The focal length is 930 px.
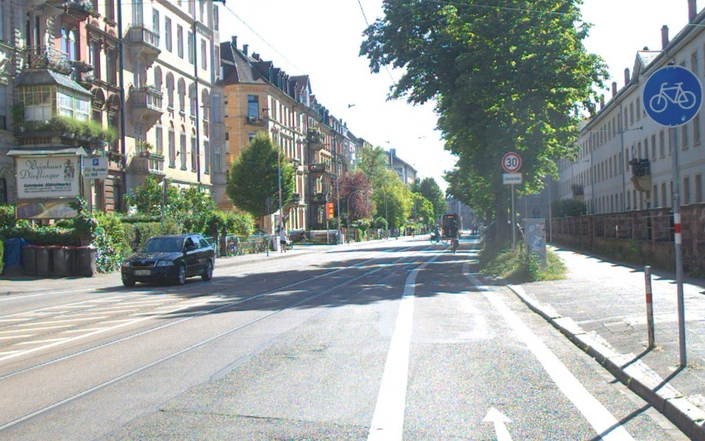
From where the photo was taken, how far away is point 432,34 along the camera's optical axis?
3872 cm

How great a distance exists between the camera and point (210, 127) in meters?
73.4

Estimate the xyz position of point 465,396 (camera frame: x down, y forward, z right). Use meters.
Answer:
(1.54, 8.53, 1.04)

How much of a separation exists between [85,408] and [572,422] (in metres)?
4.30

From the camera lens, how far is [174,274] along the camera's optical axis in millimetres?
27776

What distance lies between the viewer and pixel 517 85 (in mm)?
29091

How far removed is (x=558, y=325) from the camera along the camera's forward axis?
14.7m

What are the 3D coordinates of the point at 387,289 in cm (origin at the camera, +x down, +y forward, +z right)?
(160, 2273, 86)

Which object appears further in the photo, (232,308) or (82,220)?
(82,220)

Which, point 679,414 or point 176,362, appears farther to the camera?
point 176,362

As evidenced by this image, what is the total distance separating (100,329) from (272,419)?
8.65m

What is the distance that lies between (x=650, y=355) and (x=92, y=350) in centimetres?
738

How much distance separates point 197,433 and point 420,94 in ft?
126

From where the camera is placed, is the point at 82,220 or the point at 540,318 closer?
the point at 540,318

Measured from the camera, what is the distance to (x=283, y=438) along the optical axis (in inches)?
276

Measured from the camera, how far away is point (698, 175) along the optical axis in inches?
1860

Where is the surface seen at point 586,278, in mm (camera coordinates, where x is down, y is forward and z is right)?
(1377, 23130, 5838)

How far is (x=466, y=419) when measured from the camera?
7544 millimetres

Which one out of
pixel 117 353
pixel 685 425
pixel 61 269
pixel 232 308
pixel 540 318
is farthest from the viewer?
pixel 61 269

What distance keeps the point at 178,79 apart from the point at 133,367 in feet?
189

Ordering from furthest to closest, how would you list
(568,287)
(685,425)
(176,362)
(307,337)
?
(568,287) → (307,337) → (176,362) → (685,425)

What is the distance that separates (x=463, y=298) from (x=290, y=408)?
1106 centimetres

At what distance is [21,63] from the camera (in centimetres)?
4353
